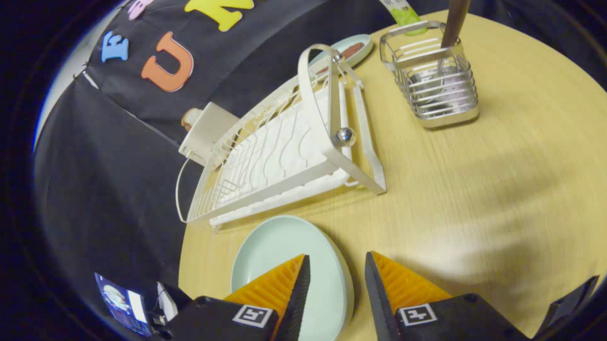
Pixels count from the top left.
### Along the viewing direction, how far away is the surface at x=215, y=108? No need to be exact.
approx. 64 cm

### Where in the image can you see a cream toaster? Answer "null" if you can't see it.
null

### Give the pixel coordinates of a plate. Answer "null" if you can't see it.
x=325, y=293

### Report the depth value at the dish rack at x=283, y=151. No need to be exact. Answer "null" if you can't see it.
approx. 37 cm

